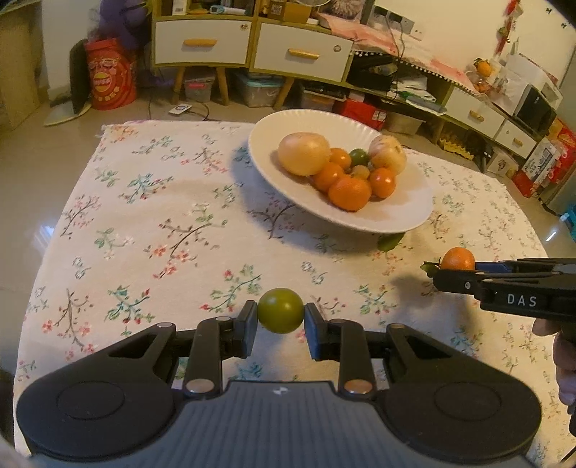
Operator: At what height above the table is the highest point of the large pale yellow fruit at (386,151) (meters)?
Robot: 0.064
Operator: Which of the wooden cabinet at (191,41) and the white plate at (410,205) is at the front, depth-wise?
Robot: white plate
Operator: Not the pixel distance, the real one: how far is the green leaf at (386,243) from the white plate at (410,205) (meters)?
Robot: 0.051
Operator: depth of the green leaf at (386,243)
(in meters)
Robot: 0.259
